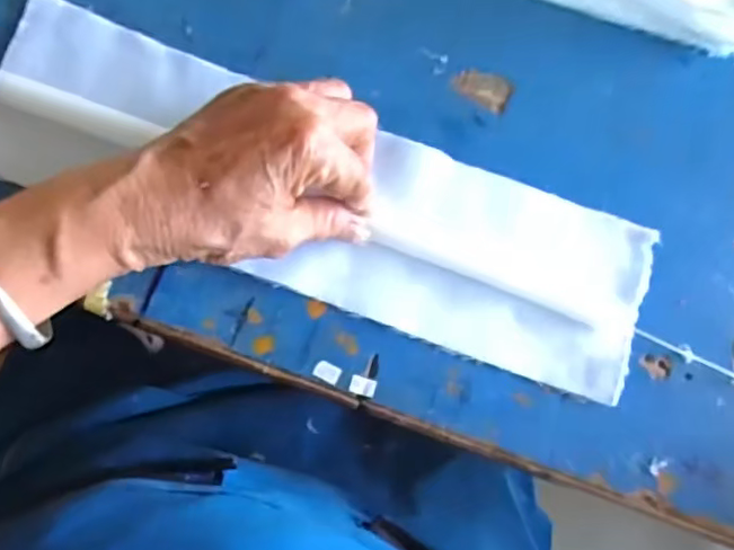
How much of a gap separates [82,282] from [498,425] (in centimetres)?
20.7

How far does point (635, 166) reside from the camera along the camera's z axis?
1.212 feet

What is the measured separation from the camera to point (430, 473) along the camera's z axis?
17.52 inches

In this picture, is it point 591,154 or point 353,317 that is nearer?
point 353,317

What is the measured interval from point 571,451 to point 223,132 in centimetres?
22.8

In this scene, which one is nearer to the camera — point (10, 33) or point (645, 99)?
point (10, 33)

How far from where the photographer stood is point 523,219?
34.2cm

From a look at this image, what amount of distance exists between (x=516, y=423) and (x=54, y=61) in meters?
0.29

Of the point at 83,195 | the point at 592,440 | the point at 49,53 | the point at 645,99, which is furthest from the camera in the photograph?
the point at 645,99

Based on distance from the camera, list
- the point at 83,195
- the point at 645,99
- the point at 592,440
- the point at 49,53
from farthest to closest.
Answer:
1. the point at 645,99
2. the point at 592,440
3. the point at 49,53
4. the point at 83,195

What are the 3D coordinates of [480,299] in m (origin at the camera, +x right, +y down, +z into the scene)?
(0.056, 0.013, 0.334)

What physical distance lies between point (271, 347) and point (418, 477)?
0.594 feet

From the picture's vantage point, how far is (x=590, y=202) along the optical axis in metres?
0.36

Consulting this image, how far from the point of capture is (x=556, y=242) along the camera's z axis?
1.132 ft

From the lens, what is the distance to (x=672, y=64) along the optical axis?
1.263 feet

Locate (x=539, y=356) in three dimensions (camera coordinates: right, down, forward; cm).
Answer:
(8.5, 4.1, 33.7)

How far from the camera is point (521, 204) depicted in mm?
343

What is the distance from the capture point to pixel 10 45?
0.998ft

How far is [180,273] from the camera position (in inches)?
12.08

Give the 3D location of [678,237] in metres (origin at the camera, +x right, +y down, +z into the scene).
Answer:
(0.161, -0.019, 0.365)

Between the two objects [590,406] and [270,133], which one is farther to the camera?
[590,406]

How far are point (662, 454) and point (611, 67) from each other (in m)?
0.21

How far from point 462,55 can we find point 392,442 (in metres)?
0.25
